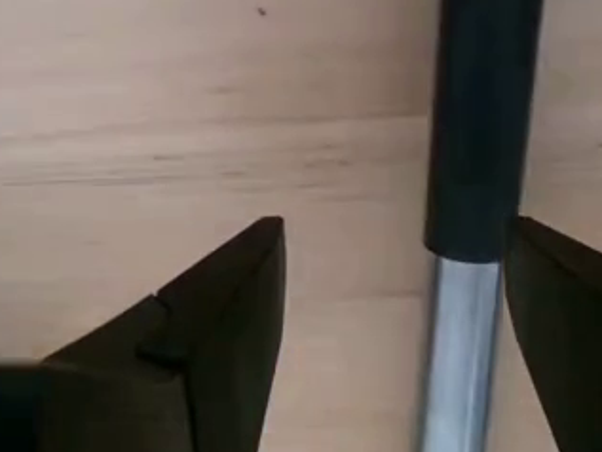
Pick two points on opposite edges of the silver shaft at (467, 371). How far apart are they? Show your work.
Physical size ≈ 1.6 cm
Opposite edges: (428, 368), (492, 374)
Apparent size = √((492 - 428)² + (374 - 368)²) = 64 px
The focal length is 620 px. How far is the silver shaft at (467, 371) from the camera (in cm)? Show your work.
Depth = focal length · physical size / apparent size = 620 · 1.6 / 64 = 15.5 cm
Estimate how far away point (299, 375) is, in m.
0.167
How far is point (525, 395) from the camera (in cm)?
15.9
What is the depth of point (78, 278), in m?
0.169
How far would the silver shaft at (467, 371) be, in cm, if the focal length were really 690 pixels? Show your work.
Depth = focal length · physical size / apparent size = 690 · 1.6 / 64 = 17.2 cm
